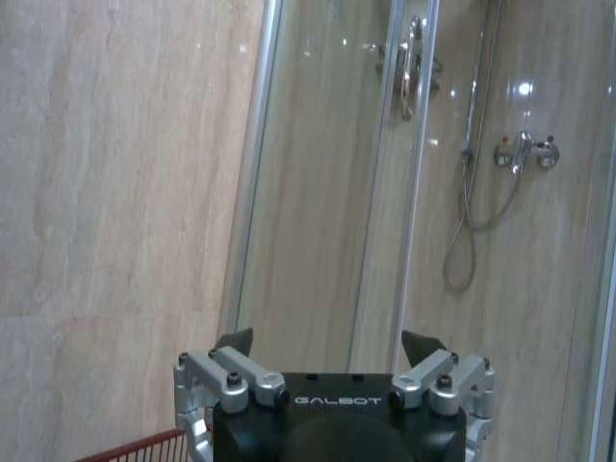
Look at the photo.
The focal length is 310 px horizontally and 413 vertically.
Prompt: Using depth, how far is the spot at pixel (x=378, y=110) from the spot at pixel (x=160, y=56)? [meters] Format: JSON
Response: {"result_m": 0.459}

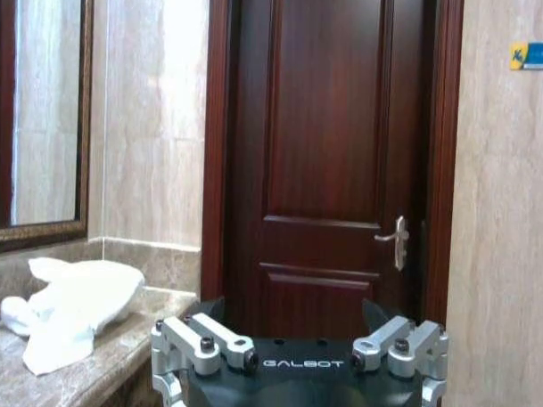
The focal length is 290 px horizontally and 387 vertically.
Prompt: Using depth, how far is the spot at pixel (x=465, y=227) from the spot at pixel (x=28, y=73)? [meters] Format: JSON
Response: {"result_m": 1.635}

